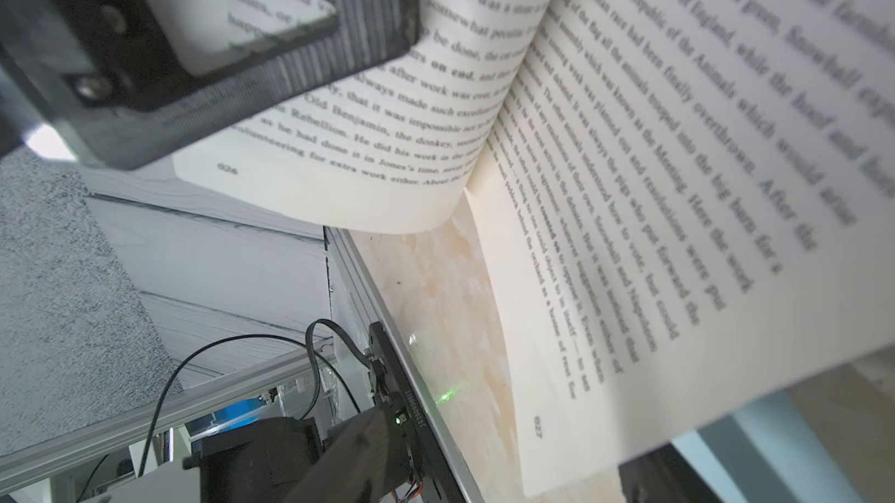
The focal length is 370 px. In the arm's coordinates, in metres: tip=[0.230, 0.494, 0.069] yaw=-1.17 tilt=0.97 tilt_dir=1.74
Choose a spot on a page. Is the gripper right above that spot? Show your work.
Page: at (663, 198)
Spot straight below the gripper: (621, 344)
Error right in the image ≈ 0.010 m
Error up in the image ≈ 0.048 m
Image right, in the arm's axes = (cos(yaw), sin(yaw)) = (cos(-1.17), sin(-1.17)) = (0.390, -0.921)
Image up, in the arm's axes = (-sin(yaw), cos(yaw)) = (0.921, 0.390)
Move = error right * image right + error up * image up = 0.010 * (0.390, -0.921) + 0.048 * (0.921, 0.390) = (0.048, 0.010) m
Goal = tip + move = (0.230, 0.494) + (0.048, 0.010) = (0.278, 0.504) m
Distance to move = sqrt(0.048^2 + 0.010^2) = 0.049 m
Lined up (within 0.02 m)? 0.049 >= 0.02, so no
